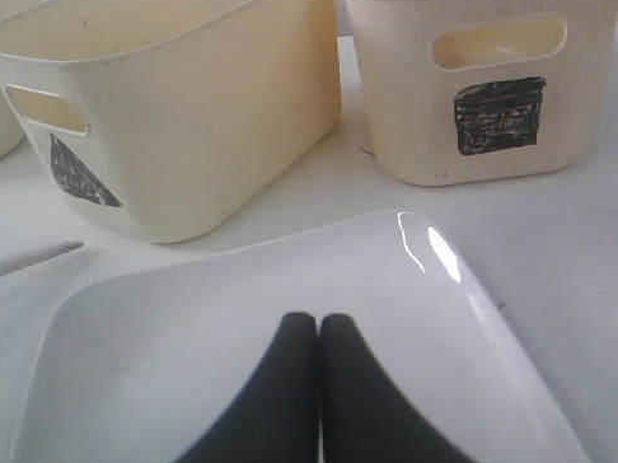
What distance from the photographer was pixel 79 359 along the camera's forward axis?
14.65 inches

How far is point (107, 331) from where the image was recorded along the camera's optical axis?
0.39 m

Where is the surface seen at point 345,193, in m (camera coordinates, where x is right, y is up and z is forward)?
(0.027, 0.028, 0.471)

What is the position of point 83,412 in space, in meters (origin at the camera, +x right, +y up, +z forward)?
(-0.121, -0.097, 0.345)

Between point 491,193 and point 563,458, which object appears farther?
point 491,193

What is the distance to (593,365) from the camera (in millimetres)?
317

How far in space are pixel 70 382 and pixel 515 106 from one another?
30.9cm

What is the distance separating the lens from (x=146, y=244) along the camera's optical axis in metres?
0.46

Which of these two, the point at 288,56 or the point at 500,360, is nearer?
the point at 500,360

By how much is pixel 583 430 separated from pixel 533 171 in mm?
193

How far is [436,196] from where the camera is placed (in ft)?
1.47

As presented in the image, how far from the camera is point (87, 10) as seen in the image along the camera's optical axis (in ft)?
1.65

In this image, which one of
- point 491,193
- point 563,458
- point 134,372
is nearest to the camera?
point 563,458

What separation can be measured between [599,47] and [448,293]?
16.7 centimetres

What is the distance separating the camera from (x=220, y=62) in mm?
393

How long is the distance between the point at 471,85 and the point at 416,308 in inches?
5.41

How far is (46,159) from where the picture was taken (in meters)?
0.47

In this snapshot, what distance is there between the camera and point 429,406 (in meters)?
0.31

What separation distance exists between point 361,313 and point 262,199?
0.502 ft

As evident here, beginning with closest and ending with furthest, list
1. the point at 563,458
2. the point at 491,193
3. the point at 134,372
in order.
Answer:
the point at 563,458 < the point at 134,372 < the point at 491,193

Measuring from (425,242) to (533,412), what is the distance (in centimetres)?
12.6

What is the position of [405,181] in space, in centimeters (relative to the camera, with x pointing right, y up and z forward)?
(7.0, 3.7, 45.5)

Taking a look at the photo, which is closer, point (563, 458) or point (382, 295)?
point (563, 458)
